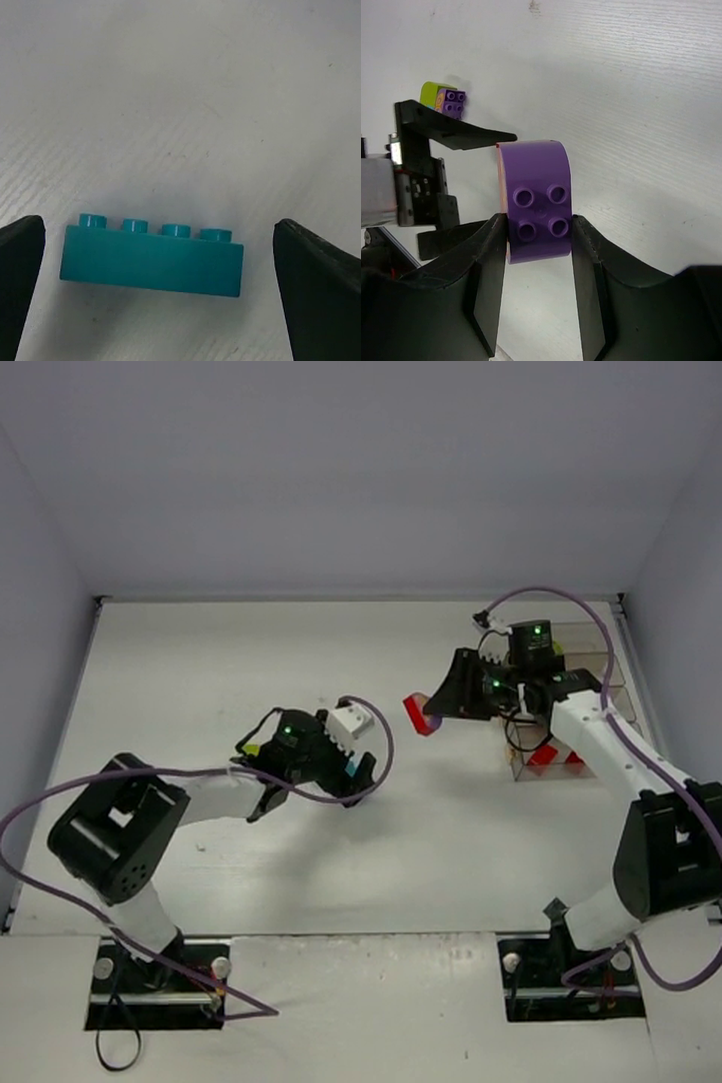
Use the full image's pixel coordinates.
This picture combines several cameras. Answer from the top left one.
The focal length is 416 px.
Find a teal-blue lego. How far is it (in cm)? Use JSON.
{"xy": [151, 256], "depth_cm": 15.6}
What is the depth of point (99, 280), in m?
0.153
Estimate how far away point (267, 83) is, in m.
0.192
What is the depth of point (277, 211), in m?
0.185
